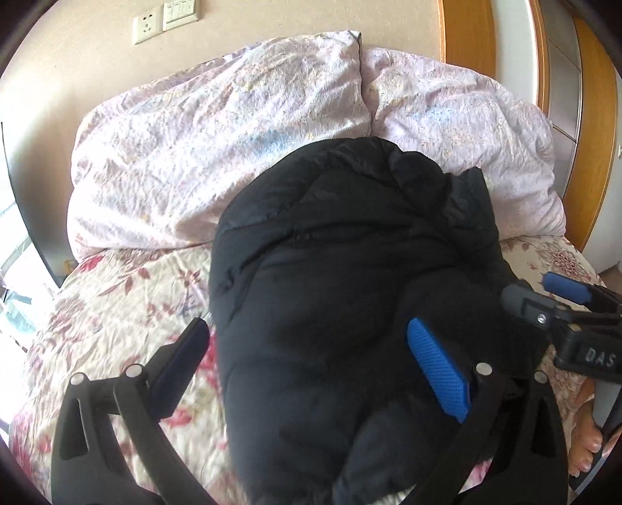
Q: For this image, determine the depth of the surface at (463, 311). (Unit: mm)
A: About 112 millimeters
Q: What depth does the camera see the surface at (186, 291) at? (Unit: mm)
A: About 275 millimeters
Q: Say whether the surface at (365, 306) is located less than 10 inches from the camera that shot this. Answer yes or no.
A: Yes
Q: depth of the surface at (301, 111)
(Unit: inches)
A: About 11.1 inches
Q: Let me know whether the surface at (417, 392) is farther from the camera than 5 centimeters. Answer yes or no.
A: Yes
